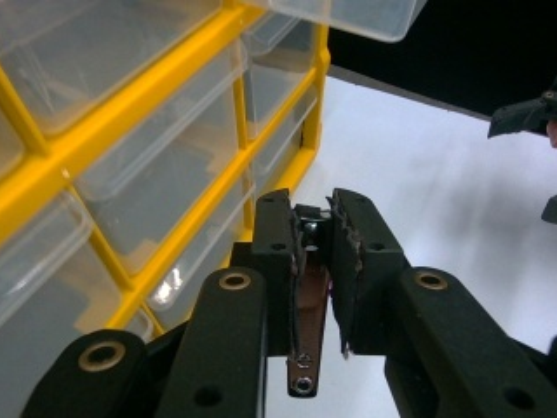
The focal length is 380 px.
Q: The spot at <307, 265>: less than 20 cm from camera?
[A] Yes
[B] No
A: A
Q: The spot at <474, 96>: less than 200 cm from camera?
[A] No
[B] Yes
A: B
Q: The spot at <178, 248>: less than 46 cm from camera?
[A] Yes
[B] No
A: A
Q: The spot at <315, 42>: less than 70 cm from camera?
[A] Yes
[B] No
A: A
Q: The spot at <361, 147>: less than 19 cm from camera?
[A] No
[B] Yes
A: A
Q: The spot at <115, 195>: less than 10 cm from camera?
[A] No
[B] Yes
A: A
